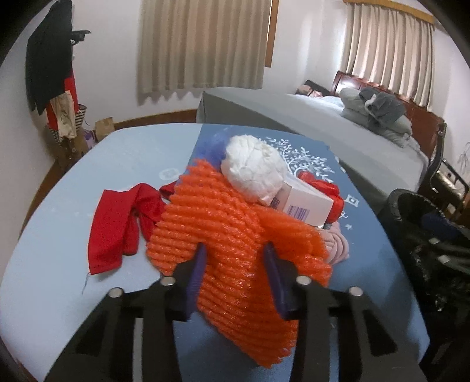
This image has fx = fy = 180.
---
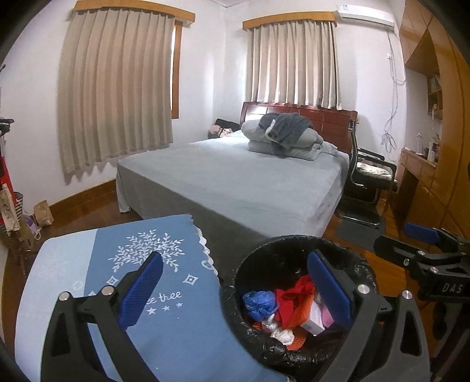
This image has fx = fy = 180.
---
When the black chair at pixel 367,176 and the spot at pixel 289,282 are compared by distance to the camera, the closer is the spot at pixel 289,282.
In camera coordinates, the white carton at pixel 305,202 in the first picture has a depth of 13.7 cm.
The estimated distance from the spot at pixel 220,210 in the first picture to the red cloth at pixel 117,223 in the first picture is 10.4 cm.
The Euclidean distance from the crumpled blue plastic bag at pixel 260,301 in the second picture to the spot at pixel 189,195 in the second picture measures 63.5 cm.
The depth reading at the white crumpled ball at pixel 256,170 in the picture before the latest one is 11.8 cm.
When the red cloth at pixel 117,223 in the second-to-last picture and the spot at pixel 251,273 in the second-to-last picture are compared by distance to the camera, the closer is the spot at pixel 251,273 in the second-to-last picture.
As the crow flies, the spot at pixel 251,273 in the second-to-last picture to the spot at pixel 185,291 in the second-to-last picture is 5.0 cm.
